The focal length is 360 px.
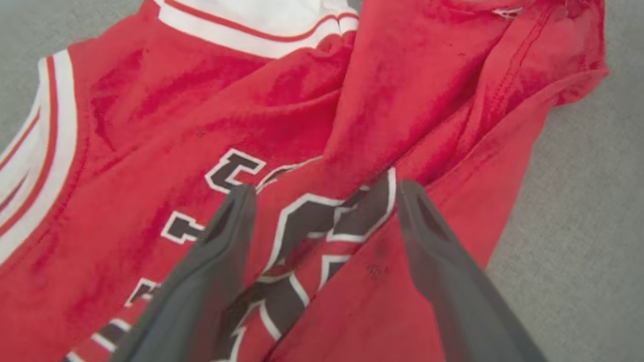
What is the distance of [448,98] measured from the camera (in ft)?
0.613

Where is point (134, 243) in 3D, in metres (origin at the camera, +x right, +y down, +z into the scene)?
(-0.086, 0.029, 0.169)

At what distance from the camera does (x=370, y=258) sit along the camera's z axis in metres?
0.145

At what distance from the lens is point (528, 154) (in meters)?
0.180

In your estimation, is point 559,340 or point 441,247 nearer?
point 441,247

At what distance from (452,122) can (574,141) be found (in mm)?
80

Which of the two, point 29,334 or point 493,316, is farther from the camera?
point 29,334

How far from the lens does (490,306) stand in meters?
0.066

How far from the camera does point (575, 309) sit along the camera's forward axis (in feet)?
0.552

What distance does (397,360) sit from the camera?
5.56 inches

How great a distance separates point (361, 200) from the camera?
15.8 centimetres

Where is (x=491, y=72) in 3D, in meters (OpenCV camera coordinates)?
(0.092, -0.059, 0.185)

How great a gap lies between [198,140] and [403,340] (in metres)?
0.132

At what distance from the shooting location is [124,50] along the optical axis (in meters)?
0.195

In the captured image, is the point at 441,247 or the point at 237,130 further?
the point at 237,130

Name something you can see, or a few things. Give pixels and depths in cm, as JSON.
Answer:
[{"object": "garment", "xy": [173, 99], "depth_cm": 19.2}]

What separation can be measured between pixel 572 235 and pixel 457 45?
0.122 metres

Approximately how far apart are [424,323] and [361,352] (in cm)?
2.8
